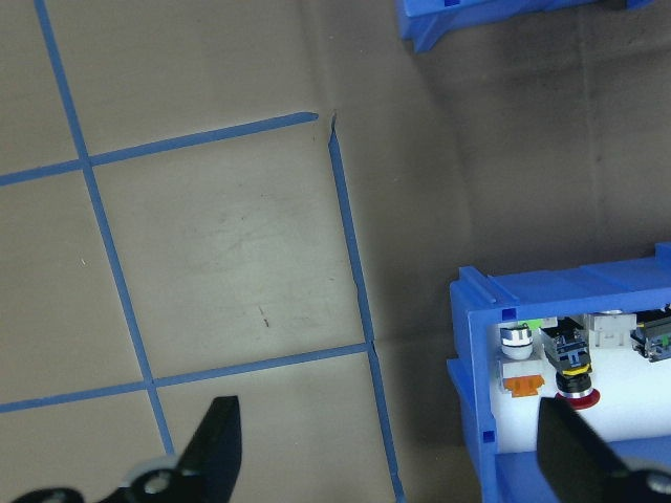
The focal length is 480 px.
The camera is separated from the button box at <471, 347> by 36 cm.
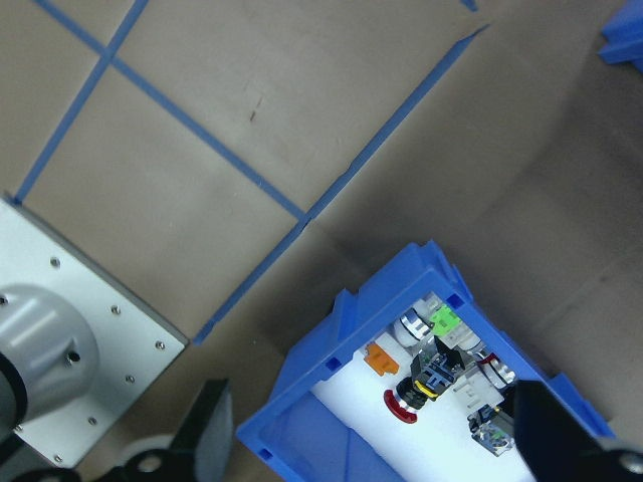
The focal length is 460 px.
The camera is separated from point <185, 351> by 51 cm.
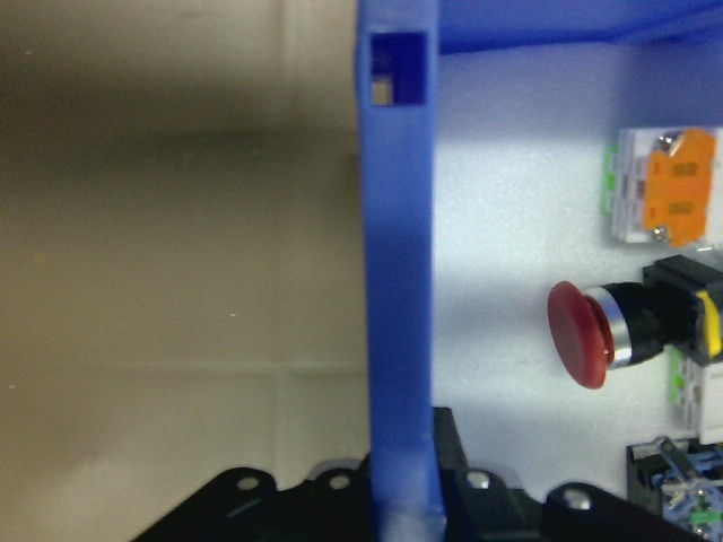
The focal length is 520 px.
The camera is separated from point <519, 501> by 10 cm.
